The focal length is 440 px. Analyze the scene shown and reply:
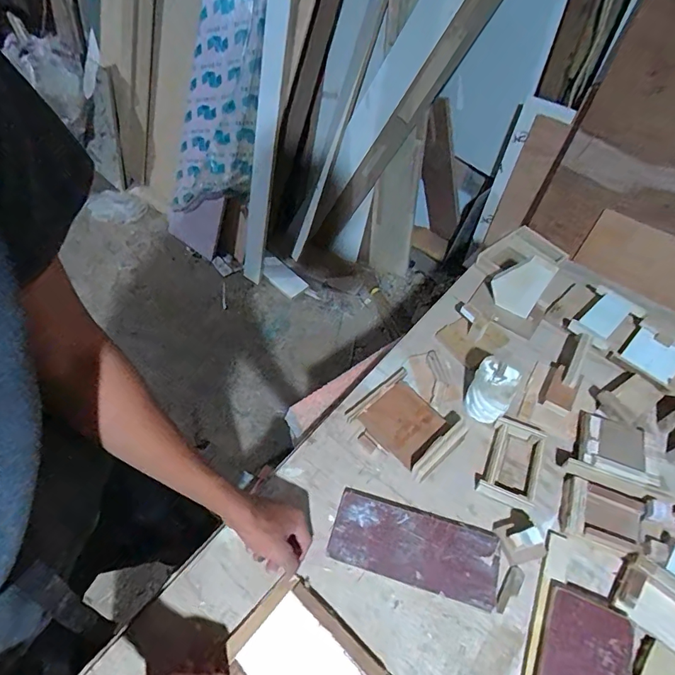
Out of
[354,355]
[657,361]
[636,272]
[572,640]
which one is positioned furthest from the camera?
[354,355]

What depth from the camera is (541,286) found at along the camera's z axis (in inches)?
29.83

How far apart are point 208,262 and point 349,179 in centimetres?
72.2

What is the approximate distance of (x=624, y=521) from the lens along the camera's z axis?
607mm

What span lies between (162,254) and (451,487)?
6.073ft

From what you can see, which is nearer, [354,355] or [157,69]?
[354,355]

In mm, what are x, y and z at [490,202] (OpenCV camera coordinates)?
(525, -465, 1530)

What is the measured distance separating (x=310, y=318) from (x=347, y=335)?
168 millimetres

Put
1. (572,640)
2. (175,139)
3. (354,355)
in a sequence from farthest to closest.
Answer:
(175,139)
(354,355)
(572,640)

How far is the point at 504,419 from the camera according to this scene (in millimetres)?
701

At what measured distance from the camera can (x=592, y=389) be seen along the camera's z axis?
0.742 meters

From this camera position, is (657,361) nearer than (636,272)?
Yes

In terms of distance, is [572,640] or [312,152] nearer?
[572,640]

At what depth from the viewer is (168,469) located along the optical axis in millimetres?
473

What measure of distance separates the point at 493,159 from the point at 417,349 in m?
1.157

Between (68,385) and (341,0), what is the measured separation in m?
1.891

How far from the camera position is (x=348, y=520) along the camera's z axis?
2.049ft

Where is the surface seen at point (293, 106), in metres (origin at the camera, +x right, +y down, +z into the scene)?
(-0.194, -1.024, 1.973)

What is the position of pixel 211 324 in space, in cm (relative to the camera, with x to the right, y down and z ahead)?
(-53.5, -5.5, 188.4)

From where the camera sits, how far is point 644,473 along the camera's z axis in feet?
2.051

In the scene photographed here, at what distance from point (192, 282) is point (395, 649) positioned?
173.4 centimetres

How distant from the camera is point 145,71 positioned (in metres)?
2.102

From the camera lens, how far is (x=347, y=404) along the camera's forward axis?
2.445ft
